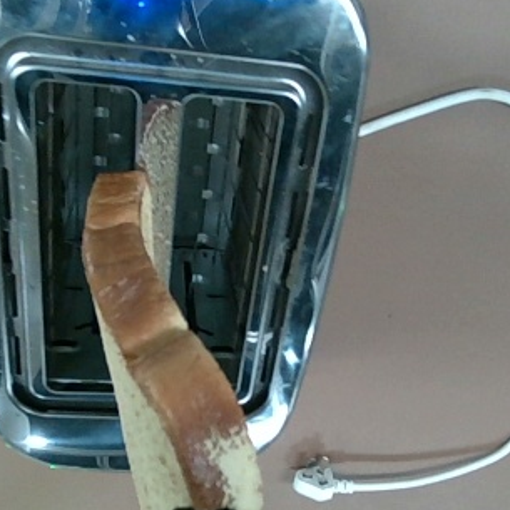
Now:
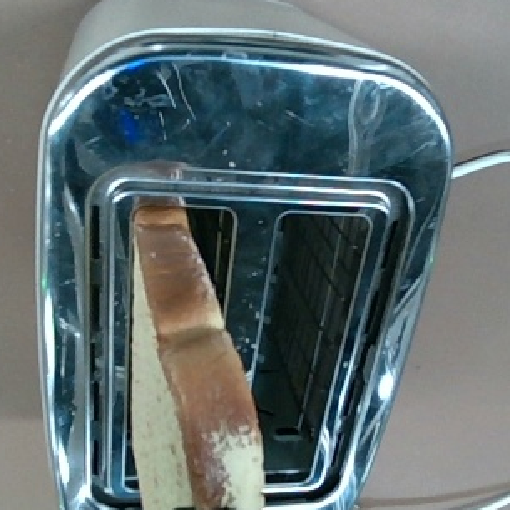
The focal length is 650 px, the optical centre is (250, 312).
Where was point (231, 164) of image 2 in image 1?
[130, 38]
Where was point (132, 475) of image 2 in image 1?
[55, 379]
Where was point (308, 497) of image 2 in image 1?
hidden
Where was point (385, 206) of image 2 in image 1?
[298, 96]
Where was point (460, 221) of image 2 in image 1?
[431, 161]
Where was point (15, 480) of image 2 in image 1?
out of view
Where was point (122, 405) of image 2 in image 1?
[38, 299]
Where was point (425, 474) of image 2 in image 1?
[398, 429]
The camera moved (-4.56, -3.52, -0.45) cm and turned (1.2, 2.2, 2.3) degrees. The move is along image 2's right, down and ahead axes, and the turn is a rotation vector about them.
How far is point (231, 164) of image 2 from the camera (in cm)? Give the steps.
In image 1: (130, 38)
Lens distortion: small
Without the rotation = (130, 38) rotated by (-1.2, -2.2, -2.3) degrees = (94, 57)
Parallax in x = 94 - 231 = -137 px
Pixels from centre = 94 - 250 = -156 px
Depth = (focal length * move right - pixels from centre * move ahead) / parallax = (650 * (-4.56) - (-156) * (-0.45)) / (-137) = (-2964 - 70.2) / (-137) = -3034.2 / (-137) = 22.1 cm
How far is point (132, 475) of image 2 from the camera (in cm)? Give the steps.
In image 1: (55, 379)
Lens distortion: small
Without the rotation = (55, 379) rotated by (-1.2, -2.2, -2.3) degrees = (30, 402)
Parallax in x = 30 - 132 = -102 px
Pixels from centre = 30 - 250 = -220 px
Depth = (focal length * move right - pixels from centre * move ahead) / parallax = (650 * (-4.56) - (-220) * (-0.45)) / (-102) = (-2964 - 99) / (-102) = -3063 / (-102) = 30.0 cm
